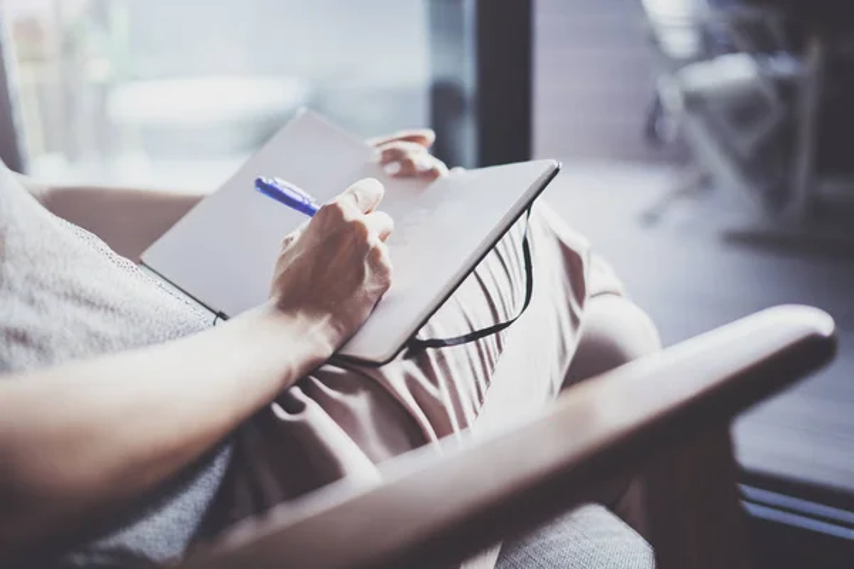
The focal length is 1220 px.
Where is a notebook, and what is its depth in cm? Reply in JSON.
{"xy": [325, 169], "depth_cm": 86.3}
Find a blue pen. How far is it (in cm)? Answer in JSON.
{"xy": [288, 195], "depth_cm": 79.0}
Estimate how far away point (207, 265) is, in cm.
83.1
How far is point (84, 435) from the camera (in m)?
0.56
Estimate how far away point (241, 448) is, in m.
0.65
